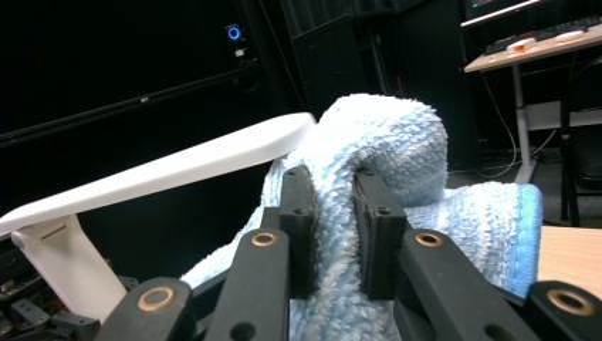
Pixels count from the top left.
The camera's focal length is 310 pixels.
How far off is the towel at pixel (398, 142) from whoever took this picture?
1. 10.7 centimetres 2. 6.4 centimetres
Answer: 1
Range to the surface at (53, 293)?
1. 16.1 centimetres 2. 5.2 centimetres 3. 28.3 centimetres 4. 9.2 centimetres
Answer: 3
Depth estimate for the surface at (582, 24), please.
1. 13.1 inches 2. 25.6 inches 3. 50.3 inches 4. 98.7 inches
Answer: 3
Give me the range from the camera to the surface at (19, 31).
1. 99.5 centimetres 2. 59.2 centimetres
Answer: 1
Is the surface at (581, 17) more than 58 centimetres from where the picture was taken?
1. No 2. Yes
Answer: 2
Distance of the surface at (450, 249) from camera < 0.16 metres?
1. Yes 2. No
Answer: 1
